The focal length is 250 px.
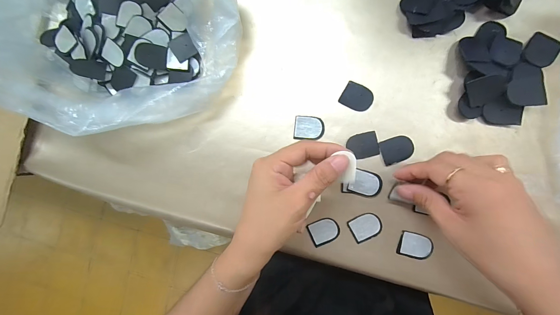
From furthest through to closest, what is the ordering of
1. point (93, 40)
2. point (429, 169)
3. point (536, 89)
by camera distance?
point (93, 40) → point (536, 89) → point (429, 169)

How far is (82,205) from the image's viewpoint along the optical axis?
1.240 metres

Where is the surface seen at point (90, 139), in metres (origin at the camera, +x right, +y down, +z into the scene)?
(-0.245, -0.023, 0.322)

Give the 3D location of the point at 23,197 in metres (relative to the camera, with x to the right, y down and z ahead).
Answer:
(-1.072, 0.166, 1.041)

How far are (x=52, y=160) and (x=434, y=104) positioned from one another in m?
0.494

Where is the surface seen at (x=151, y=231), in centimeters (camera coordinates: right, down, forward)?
(-58.6, 33.5, 113.5)

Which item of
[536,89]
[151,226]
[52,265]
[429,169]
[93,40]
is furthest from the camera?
[52,265]

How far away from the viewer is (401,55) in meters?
0.275

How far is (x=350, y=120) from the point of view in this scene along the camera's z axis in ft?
0.921

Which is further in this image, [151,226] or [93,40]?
[151,226]

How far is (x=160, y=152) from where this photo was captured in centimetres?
31.1

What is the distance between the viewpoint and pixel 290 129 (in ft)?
0.957

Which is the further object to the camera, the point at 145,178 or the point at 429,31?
the point at 145,178

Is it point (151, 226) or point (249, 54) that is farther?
point (151, 226)

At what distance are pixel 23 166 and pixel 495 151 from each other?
1.908 feet

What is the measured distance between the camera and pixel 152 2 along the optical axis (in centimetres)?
29.4

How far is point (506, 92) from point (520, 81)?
0.019 m

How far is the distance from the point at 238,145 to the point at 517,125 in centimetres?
29.6

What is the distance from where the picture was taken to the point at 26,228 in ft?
3.605

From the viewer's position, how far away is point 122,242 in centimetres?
115.5

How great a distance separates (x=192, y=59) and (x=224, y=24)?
6.6 cm

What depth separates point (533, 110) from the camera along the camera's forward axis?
0.255m

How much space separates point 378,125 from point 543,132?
158 mm
